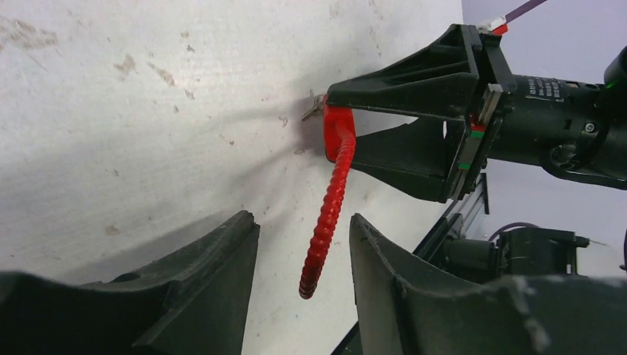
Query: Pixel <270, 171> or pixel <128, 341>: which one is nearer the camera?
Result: Pixel <128, 341>.
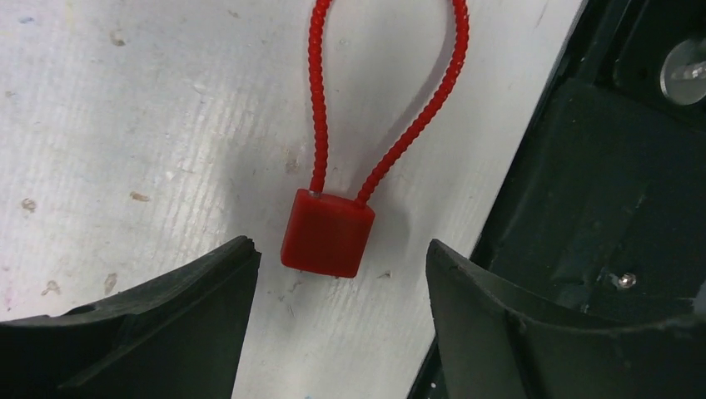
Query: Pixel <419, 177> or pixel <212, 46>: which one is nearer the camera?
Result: Pixel <212, 46>.
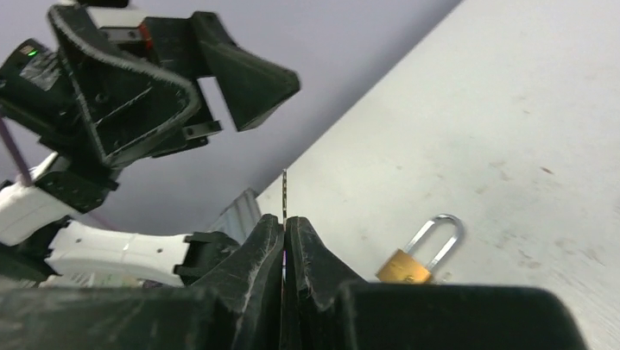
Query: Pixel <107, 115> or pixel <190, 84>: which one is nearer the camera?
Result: Pixel <190, 84>.
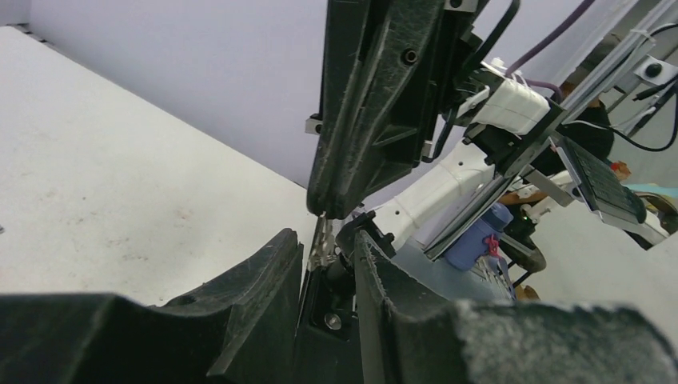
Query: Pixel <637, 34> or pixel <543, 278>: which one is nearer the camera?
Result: Pixel <637, 34>.
